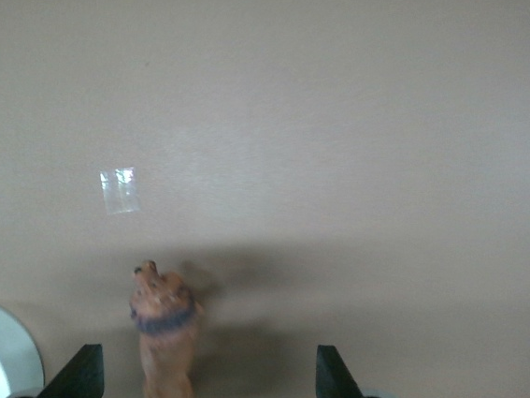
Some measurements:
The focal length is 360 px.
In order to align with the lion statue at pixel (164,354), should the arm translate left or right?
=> left
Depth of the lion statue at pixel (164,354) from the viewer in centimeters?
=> 19.5 cm
